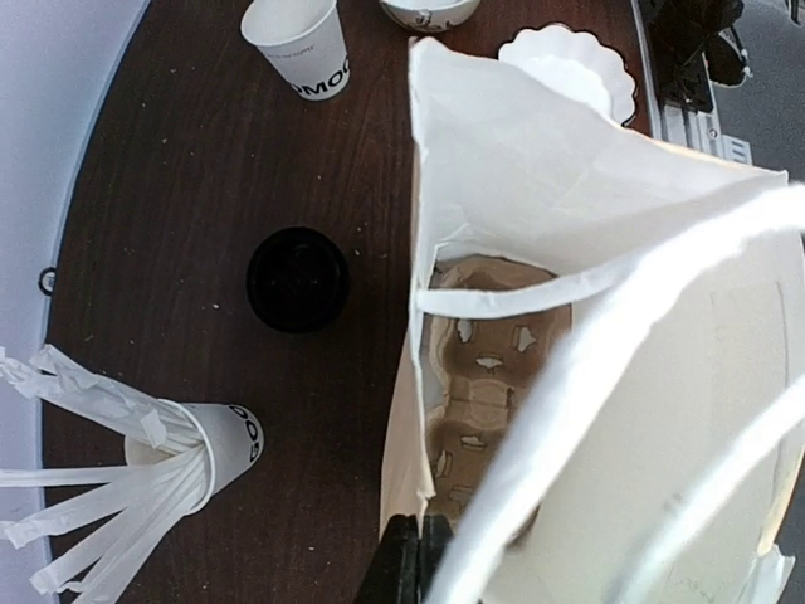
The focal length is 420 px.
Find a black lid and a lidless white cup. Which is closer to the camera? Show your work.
Black lid: pixel (297, 276), depth ≈ 35.7 cm
Lidless white cup: pixel (297, 34), depth ≈ 30.9 cm
Compare the depths: 30.9 < 35.7
Closer: lidless white cup
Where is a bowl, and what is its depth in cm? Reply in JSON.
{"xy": [582, 69], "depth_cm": 35.8}
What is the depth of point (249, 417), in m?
0.358
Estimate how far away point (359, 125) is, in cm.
38.8
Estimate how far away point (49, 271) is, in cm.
43.0
